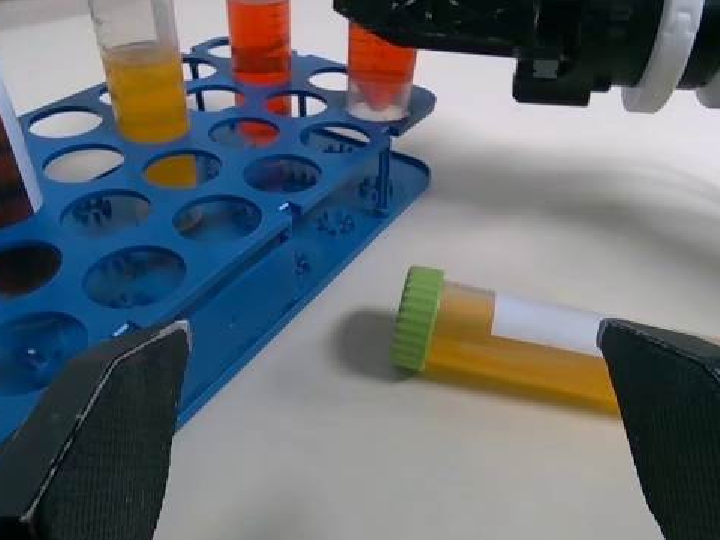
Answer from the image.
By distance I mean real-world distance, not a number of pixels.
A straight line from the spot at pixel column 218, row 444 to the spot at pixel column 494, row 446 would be eight centimetres long.
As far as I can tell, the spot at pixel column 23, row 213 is nineteen centimetres from the camera.
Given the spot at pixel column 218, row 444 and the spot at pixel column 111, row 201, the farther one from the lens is the spot at pixel column 111, row 201.
